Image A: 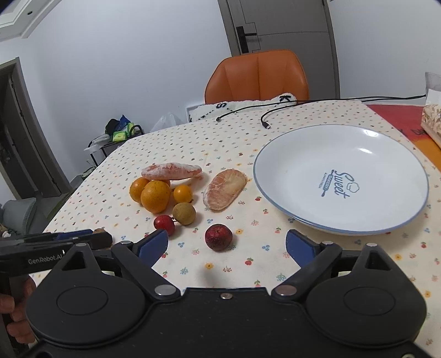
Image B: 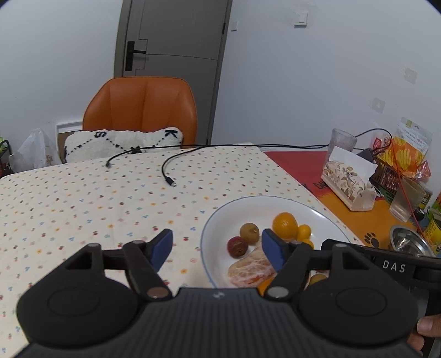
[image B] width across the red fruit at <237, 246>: 26 mm
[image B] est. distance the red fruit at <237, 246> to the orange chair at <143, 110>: 732 mm
